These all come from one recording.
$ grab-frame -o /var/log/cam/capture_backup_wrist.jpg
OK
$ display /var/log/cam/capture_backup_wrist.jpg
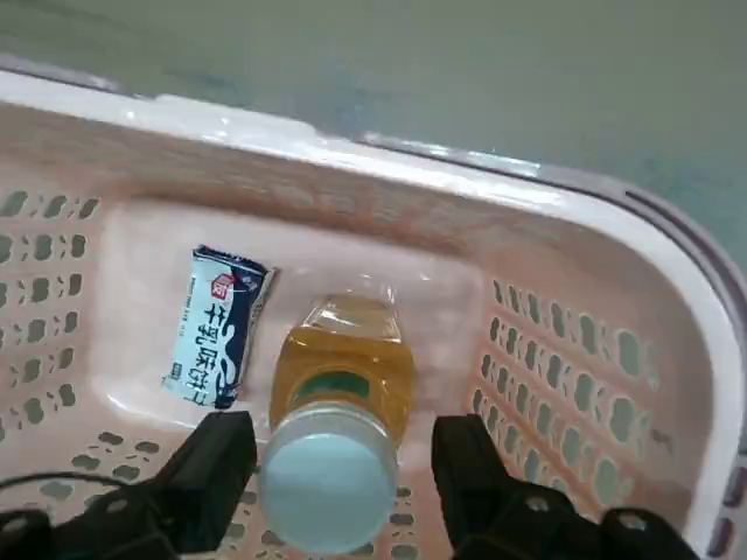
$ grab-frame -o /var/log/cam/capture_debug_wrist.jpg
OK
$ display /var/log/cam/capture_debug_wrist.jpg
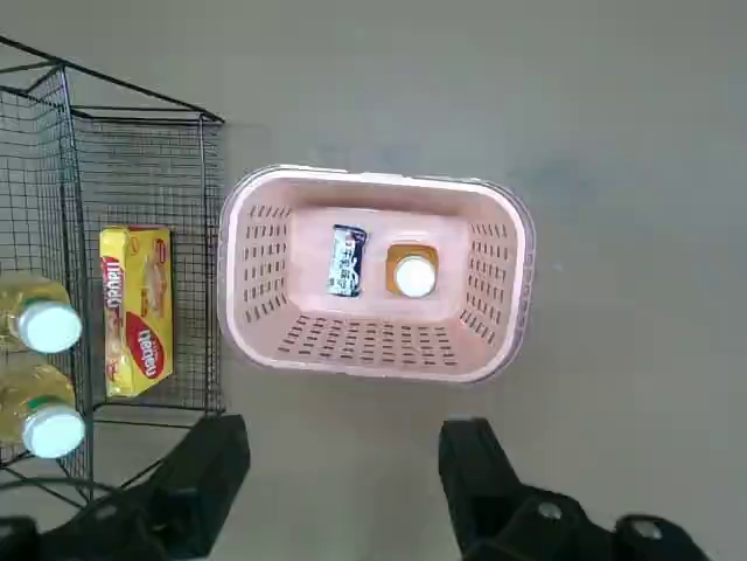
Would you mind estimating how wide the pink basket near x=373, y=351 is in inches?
7.7 inches.

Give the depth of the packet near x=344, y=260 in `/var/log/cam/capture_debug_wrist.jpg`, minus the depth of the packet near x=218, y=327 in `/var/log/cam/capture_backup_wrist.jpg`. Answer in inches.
12.6 inches.

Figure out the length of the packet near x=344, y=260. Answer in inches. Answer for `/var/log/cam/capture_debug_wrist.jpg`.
3.6 inches.

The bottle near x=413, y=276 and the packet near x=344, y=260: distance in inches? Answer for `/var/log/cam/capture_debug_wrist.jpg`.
6.4 inches.

